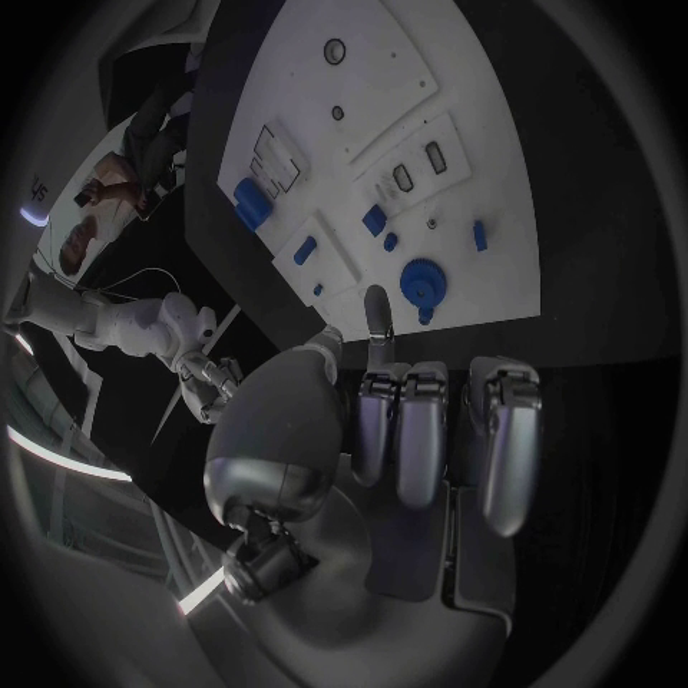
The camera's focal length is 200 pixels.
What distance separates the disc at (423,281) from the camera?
Somewhere near 21.7 cm.
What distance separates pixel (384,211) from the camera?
Somewhere near 19.2 cm.
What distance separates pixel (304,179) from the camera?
Somewhere near 21.3 cm.
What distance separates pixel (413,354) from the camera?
Somewhere near 34.2 cm.
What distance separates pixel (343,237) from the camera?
Somewhere near 24.9 cm.
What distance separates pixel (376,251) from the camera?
Somewhere near 24.1 cm.
